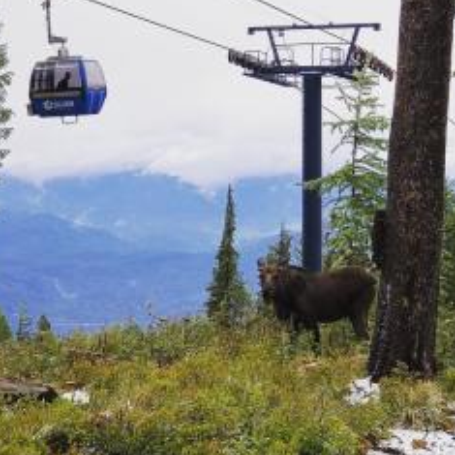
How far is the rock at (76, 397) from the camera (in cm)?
879.3
